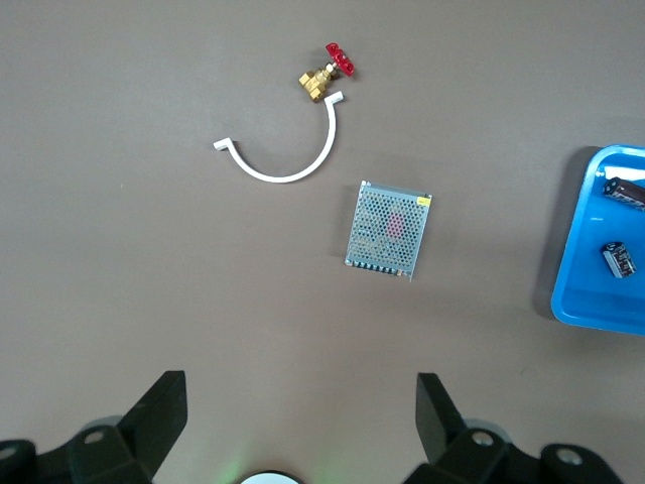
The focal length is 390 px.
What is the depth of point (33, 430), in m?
0.699
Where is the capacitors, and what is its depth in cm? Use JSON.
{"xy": [620, 257], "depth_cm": 56.7}
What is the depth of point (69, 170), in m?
0.604
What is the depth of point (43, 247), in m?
0.630
